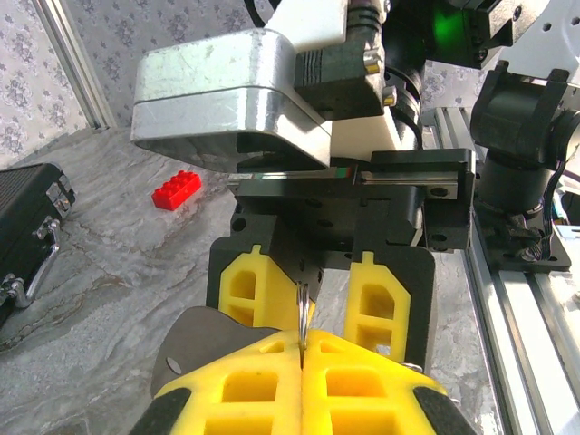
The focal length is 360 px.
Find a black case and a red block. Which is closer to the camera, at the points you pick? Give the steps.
Black case: at (37, 195), depth ≈ 40.4 cm
Red block: at (184, 185), depth ≈ 47.5 cm
Compare the depths: 40.4 < 47.5
Closer to the camera: black case
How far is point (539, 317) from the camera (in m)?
0.29
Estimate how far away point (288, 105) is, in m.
0.08
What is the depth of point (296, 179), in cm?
13.4
